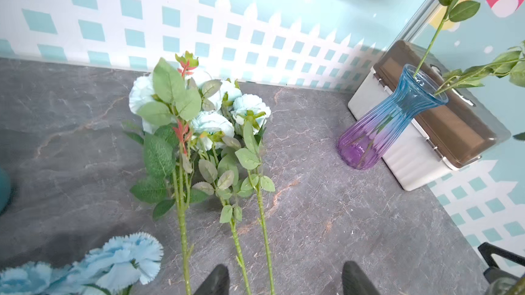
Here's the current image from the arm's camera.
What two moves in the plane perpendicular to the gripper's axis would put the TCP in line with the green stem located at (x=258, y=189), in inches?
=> 1.6 in to the left, then 3.8 in down
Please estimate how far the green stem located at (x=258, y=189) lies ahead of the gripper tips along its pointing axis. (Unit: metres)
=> 0.206 m
